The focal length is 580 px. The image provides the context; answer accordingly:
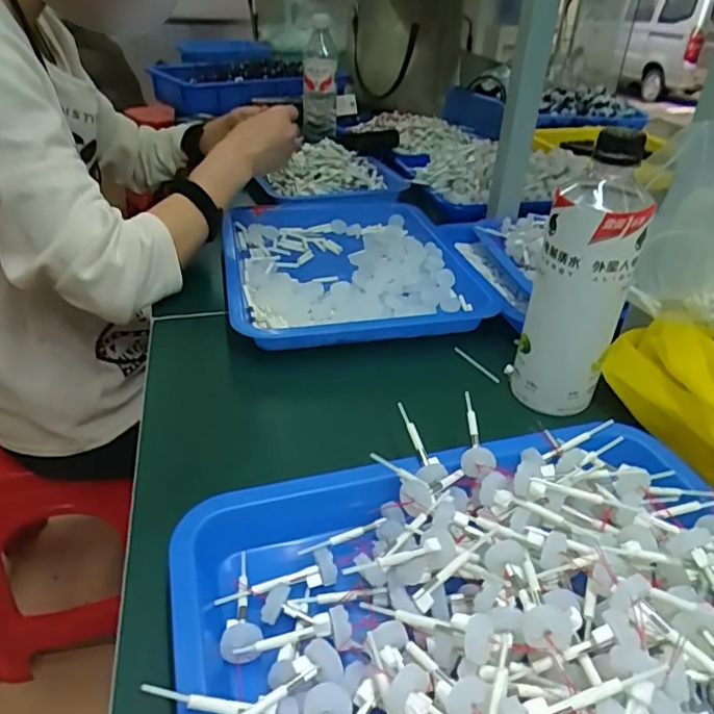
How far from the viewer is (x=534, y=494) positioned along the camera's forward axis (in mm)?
338

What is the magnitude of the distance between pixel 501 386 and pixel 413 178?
474 mm

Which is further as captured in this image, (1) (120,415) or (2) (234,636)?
(1) (120,415)

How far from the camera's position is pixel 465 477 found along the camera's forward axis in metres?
0.37

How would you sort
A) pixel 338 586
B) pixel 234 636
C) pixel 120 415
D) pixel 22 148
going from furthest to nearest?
pixel 120 415, pixel 22 148, pixel 338 586, pixel 234 636

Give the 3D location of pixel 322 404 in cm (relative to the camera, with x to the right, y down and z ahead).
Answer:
(-2.9, 3.9, 48.4)

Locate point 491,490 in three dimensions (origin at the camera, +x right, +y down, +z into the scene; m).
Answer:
(0.080, 0.079, 0.344)

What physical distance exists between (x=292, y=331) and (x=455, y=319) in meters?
0.16

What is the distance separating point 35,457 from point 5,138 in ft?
1.52

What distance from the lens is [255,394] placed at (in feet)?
1.71

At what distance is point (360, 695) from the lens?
0.875 feet

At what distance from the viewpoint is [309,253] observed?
0.73 metres

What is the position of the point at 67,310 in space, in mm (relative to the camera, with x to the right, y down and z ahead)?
(-345, -55, 691)

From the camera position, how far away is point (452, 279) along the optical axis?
2.140 ft

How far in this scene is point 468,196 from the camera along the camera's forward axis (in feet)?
2.83

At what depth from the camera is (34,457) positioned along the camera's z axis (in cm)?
78.2

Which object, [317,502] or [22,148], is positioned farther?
[22,148]

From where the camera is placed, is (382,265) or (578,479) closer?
(578,479)

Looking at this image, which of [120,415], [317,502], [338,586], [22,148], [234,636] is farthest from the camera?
[120,415]

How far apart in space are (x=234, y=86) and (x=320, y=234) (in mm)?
810

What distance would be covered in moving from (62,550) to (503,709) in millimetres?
1243

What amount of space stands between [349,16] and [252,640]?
1.81 m

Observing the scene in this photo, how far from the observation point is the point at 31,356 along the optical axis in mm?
703
